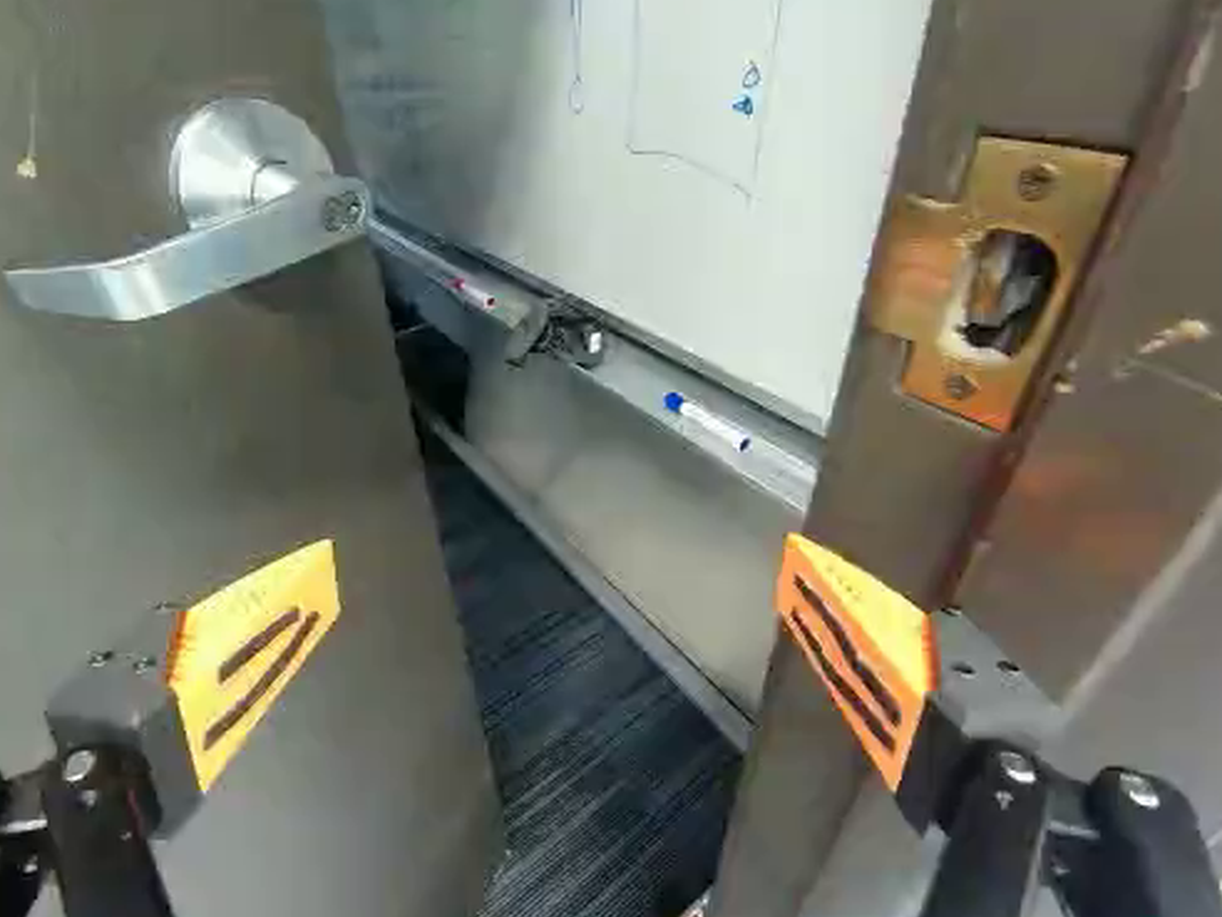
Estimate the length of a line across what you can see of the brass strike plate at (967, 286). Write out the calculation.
Physical size: about 7.4 cm
Edges: (921, 399), (1027, 142)
Size in the image = sqrt((1027 - 921)^2 + (399 - 142)^2) = 278 px
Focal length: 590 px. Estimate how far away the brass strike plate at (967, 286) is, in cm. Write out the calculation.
Depth = focal length * physical size / size in the image = 590 * 7.4 / 278 = 15.7 cm
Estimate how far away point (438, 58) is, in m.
0.921
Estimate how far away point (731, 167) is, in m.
0.567
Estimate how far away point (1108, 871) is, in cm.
9.6
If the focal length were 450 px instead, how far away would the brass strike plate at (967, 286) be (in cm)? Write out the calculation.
Depth = focal length * physical size / size in the image = 450 * 7.4 / 278 = 12.0 cm
